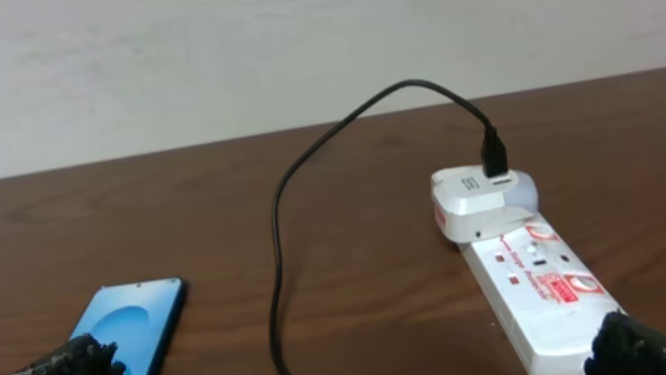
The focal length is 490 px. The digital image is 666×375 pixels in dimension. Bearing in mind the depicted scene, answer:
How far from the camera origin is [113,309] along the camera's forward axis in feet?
1.145

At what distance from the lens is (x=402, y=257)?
37.5 centimetres

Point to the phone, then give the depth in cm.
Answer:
(123, 347), 31.6 cm

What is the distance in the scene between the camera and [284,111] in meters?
0.604

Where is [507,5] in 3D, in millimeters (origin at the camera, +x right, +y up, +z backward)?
(203, 212, -566)

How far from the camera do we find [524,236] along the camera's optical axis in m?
0.335

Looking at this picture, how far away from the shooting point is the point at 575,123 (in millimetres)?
522

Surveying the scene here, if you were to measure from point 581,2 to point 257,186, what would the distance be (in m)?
0.435

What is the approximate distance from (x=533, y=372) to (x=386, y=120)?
1.254 ft

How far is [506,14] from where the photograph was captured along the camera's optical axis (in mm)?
571

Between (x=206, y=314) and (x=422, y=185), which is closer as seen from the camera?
(x=206, y=314)

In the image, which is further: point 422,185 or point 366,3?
point 366,3

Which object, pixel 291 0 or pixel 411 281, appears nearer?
pixel 411 281

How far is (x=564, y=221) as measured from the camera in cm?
38.4

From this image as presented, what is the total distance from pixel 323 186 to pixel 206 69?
216mm

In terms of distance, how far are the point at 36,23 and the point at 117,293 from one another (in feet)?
1.151

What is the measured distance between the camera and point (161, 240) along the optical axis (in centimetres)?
43.7

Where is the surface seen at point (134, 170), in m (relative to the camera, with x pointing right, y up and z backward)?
(-0.234, 0.020, -0.573)

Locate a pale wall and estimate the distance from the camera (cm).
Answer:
[308,30], 56.1 cm
